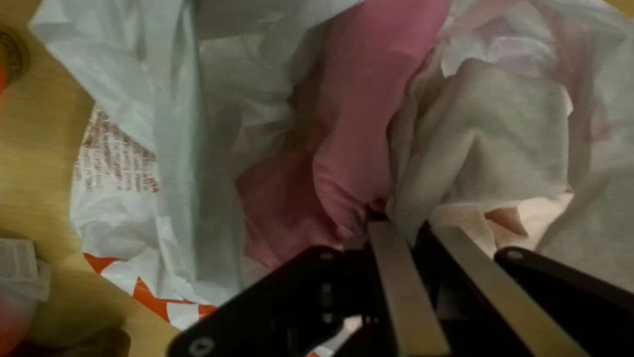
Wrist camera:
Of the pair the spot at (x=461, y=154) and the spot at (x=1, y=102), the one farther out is the spot at (x=1, y=102).
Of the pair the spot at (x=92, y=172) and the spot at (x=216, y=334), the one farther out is the spot at (x=92, y=172).
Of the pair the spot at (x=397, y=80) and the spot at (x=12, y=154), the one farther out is the spot at (x=12, y=154).
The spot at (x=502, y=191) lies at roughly 132 mm from the camera.
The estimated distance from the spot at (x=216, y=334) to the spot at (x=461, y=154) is 96 mm.
